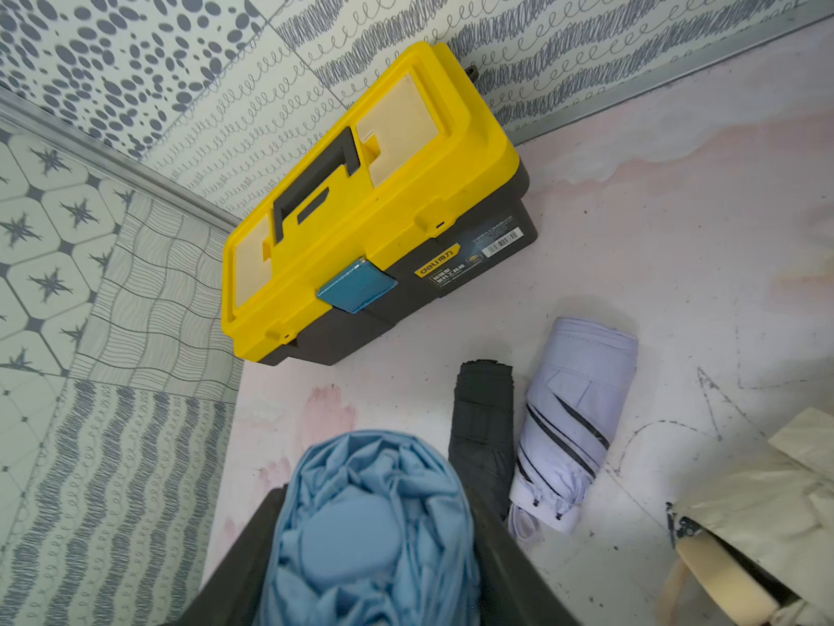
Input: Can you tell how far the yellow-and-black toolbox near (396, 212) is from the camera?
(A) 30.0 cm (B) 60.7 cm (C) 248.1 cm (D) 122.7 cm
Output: A
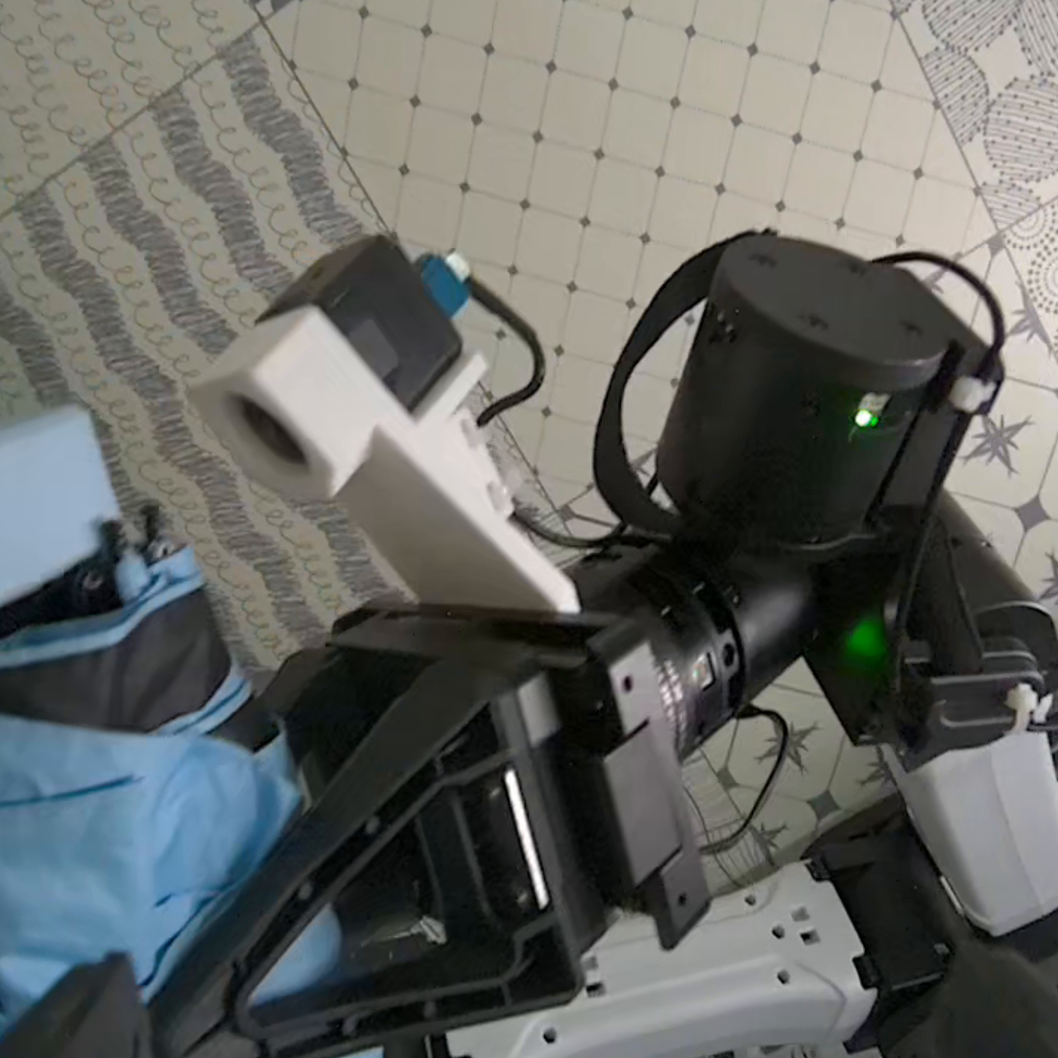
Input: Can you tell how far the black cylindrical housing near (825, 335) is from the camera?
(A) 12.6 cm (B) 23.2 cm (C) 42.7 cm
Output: B
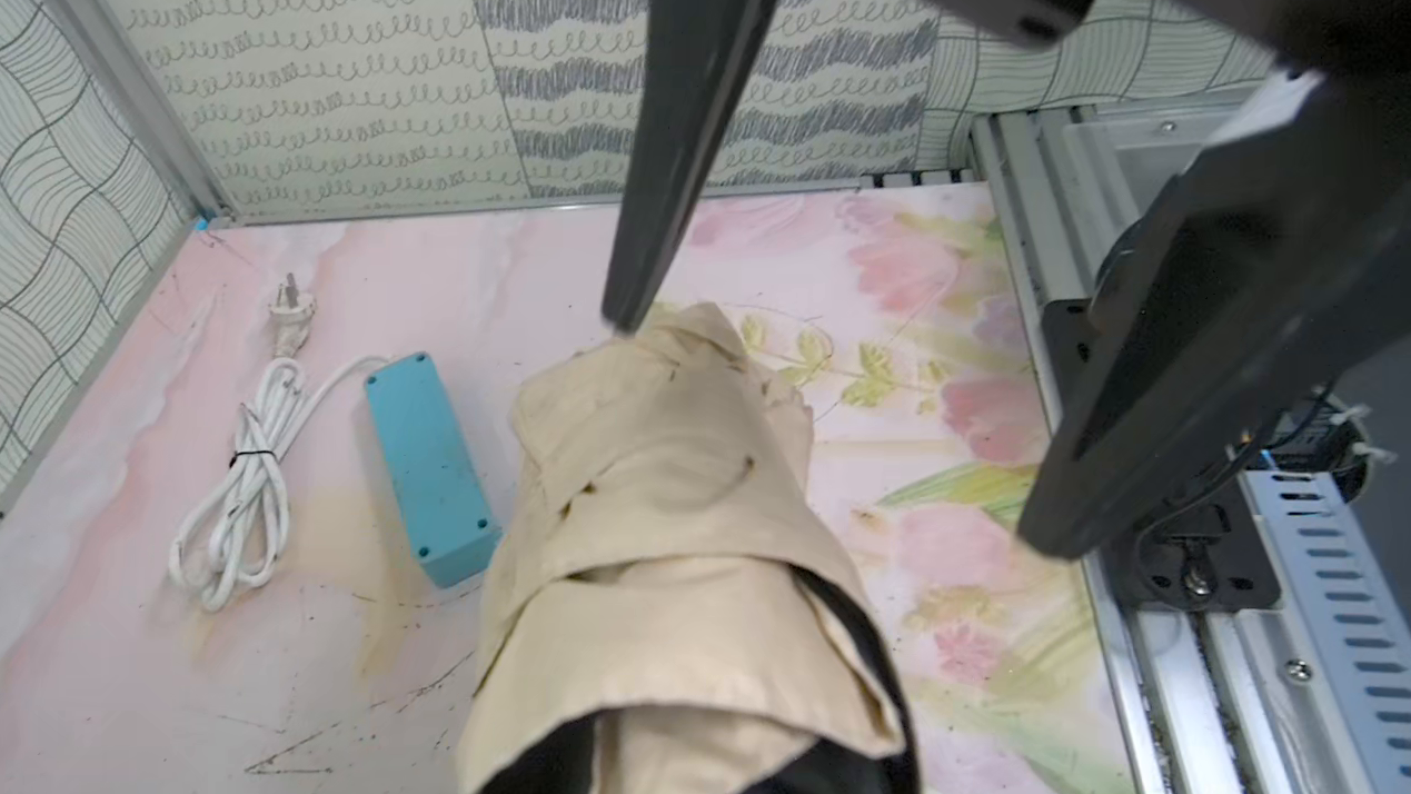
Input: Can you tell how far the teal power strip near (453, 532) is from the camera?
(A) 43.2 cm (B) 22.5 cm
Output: A
